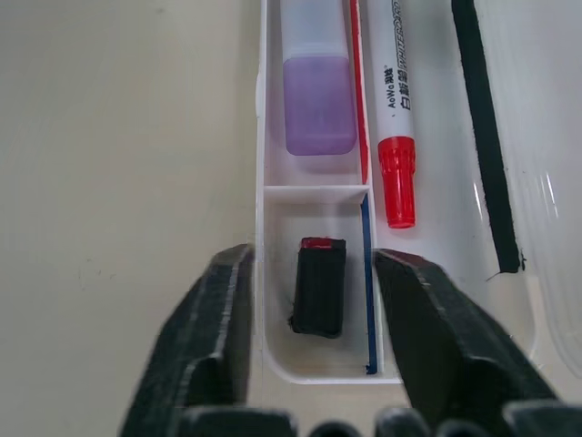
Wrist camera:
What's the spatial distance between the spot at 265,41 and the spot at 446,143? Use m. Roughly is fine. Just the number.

0.08

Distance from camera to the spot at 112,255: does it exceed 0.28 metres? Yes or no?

No

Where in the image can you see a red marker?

392,137

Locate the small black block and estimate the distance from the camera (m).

319,285, 0.12 metres

